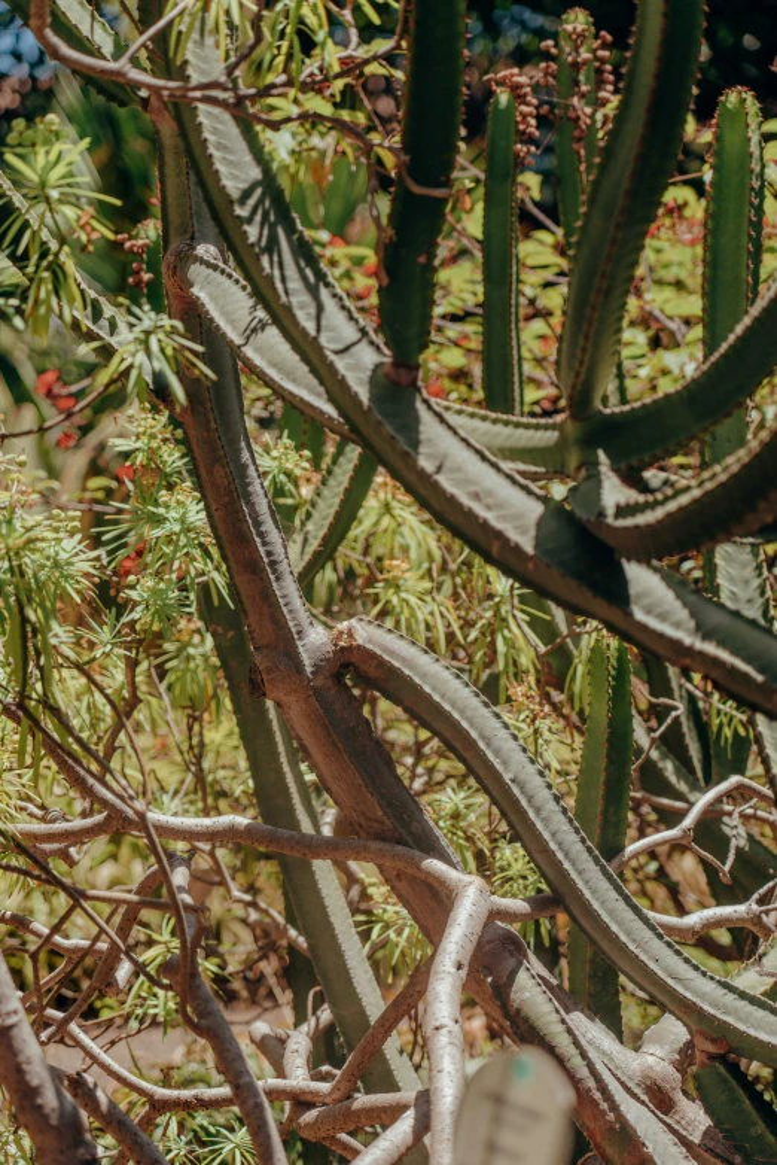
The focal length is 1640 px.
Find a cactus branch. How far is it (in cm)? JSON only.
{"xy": [500, 262], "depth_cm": 227.1}
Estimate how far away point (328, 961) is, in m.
2.19
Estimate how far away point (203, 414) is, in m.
1.83
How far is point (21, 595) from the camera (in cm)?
160.7
